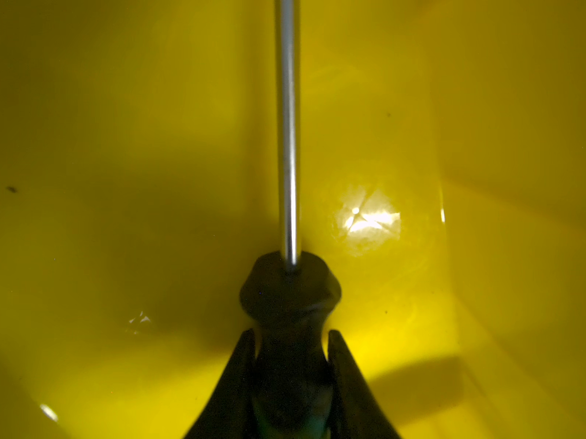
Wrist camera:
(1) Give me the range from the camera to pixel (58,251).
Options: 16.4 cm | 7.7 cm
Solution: 7.7 cm
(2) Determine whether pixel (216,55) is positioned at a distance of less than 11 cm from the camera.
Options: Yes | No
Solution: Yes
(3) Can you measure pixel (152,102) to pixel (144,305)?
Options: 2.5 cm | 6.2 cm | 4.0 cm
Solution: 6.2 cm
